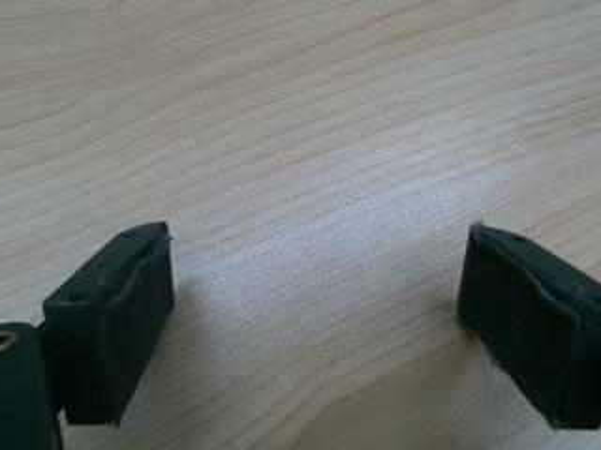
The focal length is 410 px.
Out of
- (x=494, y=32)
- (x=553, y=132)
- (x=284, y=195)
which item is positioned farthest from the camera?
(x=494, y=32)

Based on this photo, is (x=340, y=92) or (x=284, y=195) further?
(x=340, y=92)

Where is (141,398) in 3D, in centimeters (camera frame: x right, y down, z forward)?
(-3.9, 4.2, 9.7)

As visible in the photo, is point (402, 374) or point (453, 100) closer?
point (402, 374)

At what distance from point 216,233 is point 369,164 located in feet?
0.176

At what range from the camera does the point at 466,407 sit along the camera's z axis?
0.103 meters

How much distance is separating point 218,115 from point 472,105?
9.0 centimetres

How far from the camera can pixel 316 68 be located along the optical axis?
0.497 feet

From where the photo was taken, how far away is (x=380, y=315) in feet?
0.367

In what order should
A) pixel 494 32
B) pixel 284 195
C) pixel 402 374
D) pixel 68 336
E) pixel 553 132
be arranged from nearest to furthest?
pixel 68 336 → pixel 402 374 → pixel 284 195 → pixel 553 132 → pixel 494 32

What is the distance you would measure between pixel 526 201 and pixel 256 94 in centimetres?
9.6

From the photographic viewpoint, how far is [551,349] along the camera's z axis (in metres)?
0.070

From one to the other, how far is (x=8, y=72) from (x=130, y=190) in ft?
0.234

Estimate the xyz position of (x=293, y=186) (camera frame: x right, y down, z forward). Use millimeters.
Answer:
(-2, -12, 127)

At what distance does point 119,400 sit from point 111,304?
1.7cm

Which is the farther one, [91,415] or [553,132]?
[553,132]

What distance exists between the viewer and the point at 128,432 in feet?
0.307

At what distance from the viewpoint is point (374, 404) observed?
0.334ft

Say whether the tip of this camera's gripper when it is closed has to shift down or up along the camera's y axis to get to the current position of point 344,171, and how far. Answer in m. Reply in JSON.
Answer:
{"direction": "up", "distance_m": 0.025}

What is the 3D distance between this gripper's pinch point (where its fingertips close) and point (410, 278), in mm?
29

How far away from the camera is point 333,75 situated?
0.492 feet

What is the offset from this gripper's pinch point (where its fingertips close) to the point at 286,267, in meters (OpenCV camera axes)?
(-0.007, 0.004, 0.002)

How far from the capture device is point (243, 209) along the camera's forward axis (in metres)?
0.122

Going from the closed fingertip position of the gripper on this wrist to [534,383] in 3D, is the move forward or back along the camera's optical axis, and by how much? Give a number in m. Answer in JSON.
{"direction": "back", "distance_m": 0.039}

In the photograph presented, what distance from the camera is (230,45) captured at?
0.154 m

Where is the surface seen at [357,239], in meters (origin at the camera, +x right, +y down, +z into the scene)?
(0.017, 0.004, 0.122)

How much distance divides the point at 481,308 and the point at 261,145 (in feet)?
0.266
